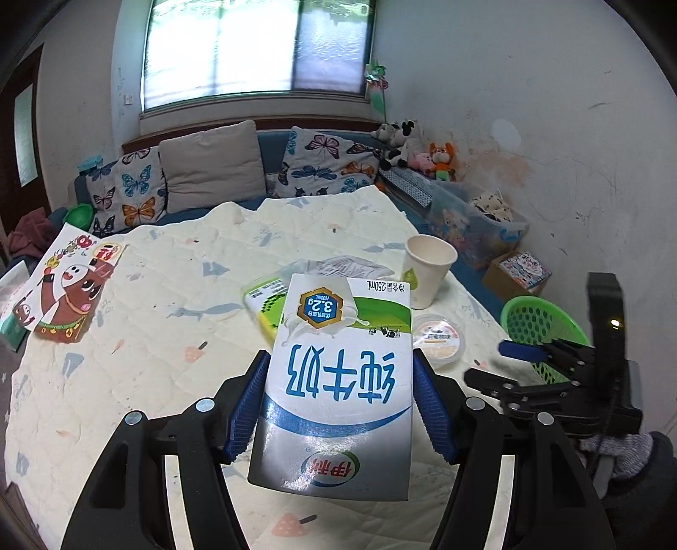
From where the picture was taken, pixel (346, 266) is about 11.6 inches away.
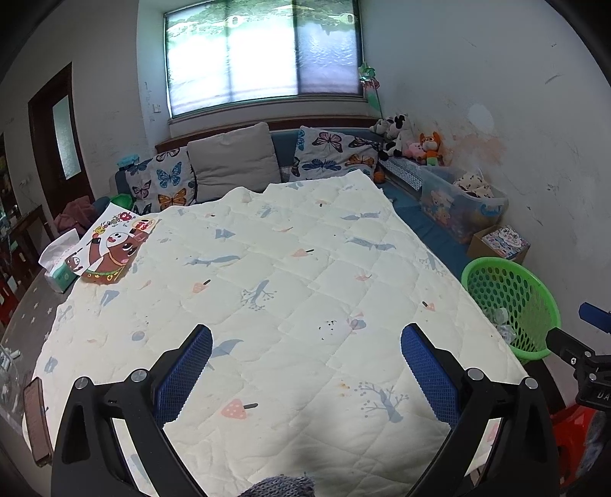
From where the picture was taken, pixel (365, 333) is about 10.6 inches away.
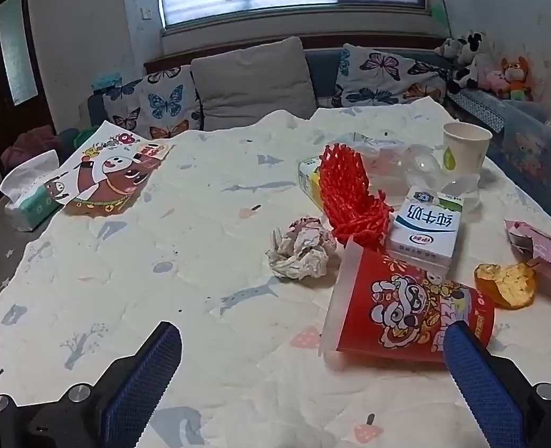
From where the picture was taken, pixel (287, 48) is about 59.8 inches away.
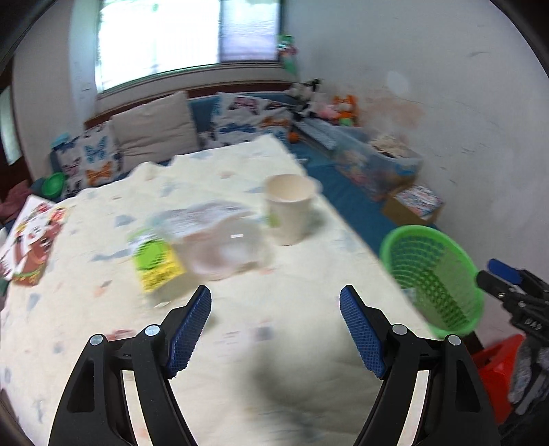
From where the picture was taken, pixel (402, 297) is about 9.4 inches away.
